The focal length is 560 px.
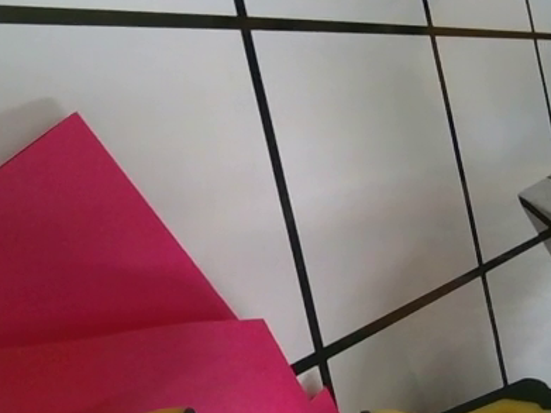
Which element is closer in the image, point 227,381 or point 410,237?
point 227,381

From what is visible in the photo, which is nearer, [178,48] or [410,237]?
[178,48]

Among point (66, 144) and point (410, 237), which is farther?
point (410, 237)

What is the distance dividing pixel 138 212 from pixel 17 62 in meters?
0.041

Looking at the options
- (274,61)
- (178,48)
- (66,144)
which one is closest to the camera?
(66,144)

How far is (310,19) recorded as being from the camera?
0.598 ft

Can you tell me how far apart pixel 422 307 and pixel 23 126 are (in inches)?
5.72

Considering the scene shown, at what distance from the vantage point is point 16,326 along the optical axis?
0.110 m

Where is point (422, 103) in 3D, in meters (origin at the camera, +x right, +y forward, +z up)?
(0.057, 0.218, 0.040)

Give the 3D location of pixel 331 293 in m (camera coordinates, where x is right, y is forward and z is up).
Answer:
(0.017, 0.172, -0.027)

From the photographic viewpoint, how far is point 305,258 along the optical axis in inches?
6.53

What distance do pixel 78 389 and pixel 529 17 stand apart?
28.5 cm

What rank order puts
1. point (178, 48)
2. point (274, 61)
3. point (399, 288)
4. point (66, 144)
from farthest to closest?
point (399, 288), point (274, 61), point (178, 48), point (66, 144)

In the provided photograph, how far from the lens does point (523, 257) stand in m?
0.257

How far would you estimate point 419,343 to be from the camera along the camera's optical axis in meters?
0.197

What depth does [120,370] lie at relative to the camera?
12.2 cm

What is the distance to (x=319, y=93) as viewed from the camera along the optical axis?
18.0 centimetres

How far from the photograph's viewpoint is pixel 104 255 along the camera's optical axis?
0.123m

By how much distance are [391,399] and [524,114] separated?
167 mm

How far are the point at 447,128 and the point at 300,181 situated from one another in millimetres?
88

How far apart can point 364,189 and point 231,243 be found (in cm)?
5.9

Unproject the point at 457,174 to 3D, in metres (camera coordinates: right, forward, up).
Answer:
(0.074, 0.228, 0.013)

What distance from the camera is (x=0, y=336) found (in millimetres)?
108
